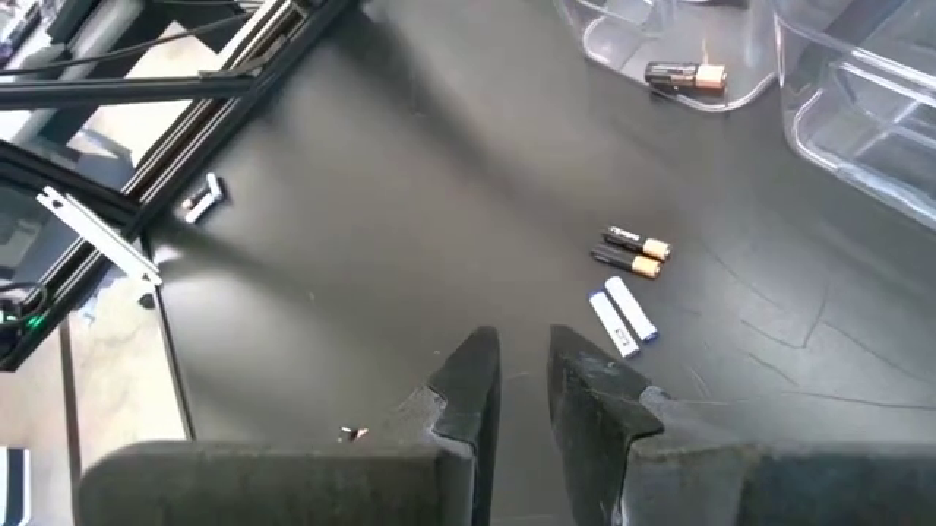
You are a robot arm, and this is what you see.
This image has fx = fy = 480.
[INFO] gap fingertips the dark copper-ended battery at 688,76: 277 millimetres
